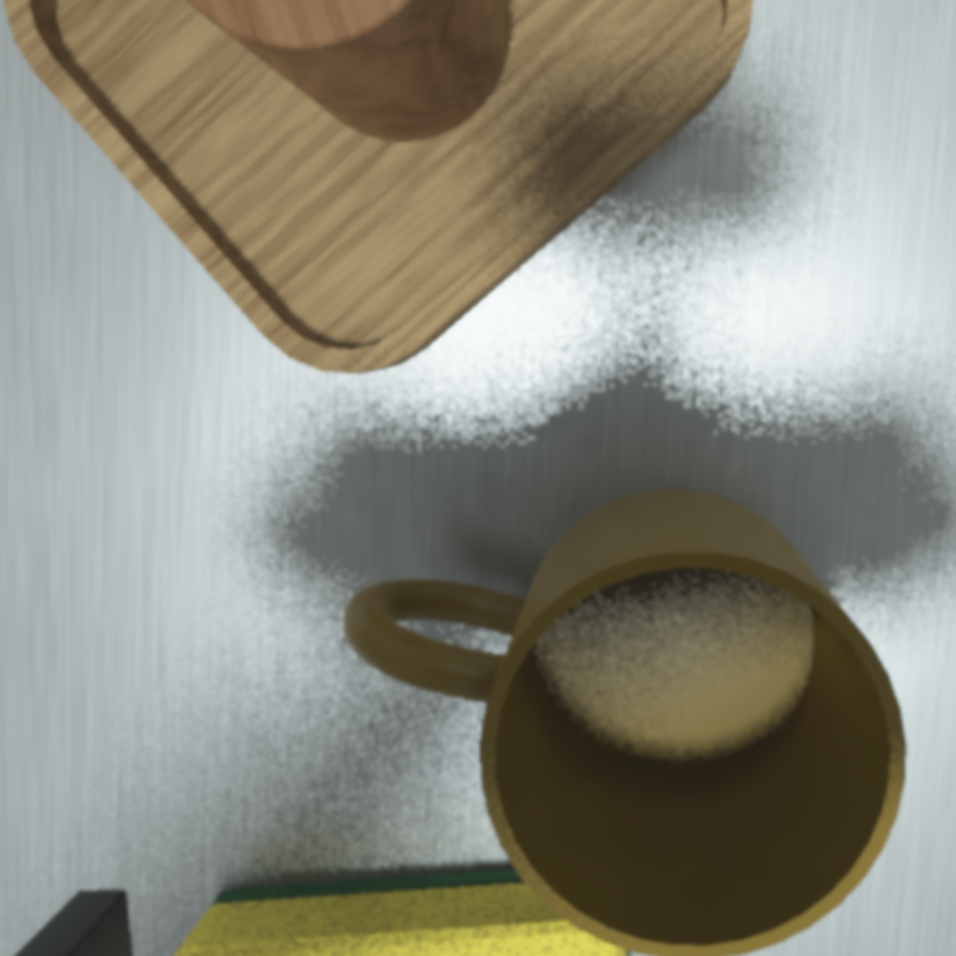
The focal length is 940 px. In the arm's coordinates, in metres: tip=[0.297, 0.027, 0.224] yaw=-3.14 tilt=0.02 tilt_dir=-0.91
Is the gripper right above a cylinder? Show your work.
Cylinder: at (355, 12)
Going straight down, the gripper lands at: (590, 629)
Error right in the image ≈ -0.033 m
Error up in the image ≈ 0.131 m
Image right, in the arm's axes = (cos(yaw), sin(yaw)) = (cos(-3.14), sin(-3.14)) = (-1.000, -0.002)
Image up, in the arm's axes = (-sin(yaw), cos(yaw)) = (0.002, -1.000)
Move = error right × image right + error up × image up = -0.033 × (-1.000, -0.002) + 0.131 × (0.002, -1.000) = (0.033, -0.131) m
New position = tip + move = (0.297, 0.027) + (0.033, -0.131) = (0.330, -0.104) m
Distance to move = √(0.033² + (-0.131)²) = 0.135 m
Lined up (within 0.02 m)? 0.135 ≥ 0.02, so no
